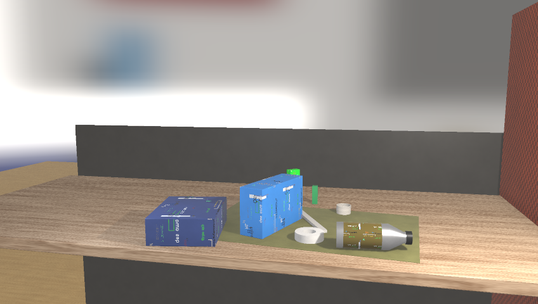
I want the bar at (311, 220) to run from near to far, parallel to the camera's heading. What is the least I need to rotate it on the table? 14°
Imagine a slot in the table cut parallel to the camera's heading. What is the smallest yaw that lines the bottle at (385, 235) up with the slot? 82°
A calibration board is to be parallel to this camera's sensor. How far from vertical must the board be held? 8°
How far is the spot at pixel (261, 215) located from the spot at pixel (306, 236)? 11.9 cm
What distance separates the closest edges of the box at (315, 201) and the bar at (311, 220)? 9.3 cm
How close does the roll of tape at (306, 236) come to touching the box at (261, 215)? 6.0 cm
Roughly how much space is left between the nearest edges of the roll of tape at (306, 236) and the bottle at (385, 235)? 3.2 cm
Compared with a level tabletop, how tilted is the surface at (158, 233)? 90°
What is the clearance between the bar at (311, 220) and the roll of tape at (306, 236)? 2.0 cm
